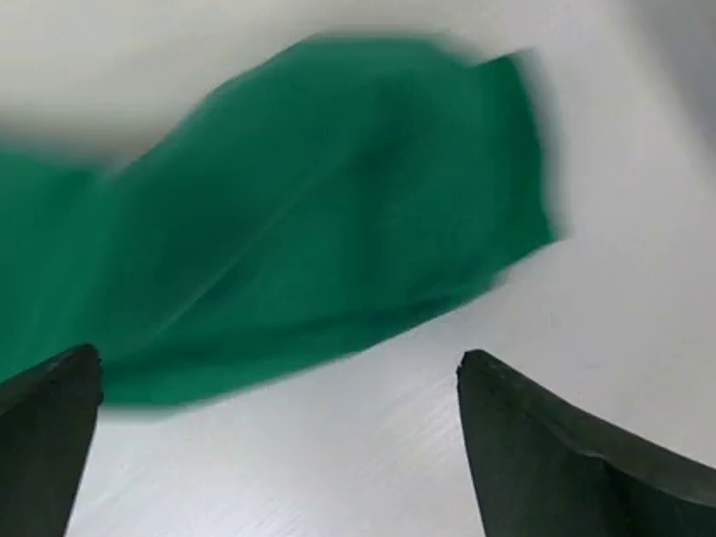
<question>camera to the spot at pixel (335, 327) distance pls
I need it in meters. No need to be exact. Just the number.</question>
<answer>0.26</answer>
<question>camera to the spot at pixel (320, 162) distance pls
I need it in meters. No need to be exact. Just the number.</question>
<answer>0.24</answer>
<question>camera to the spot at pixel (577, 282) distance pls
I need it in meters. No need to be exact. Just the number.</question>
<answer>0.30</answer>
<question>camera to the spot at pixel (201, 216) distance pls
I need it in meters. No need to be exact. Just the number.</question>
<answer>0.23</answer>
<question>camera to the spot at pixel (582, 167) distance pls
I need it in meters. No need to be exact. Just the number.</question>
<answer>0.30</answer>
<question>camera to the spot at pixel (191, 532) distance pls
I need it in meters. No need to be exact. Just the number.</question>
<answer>0.26</answer>
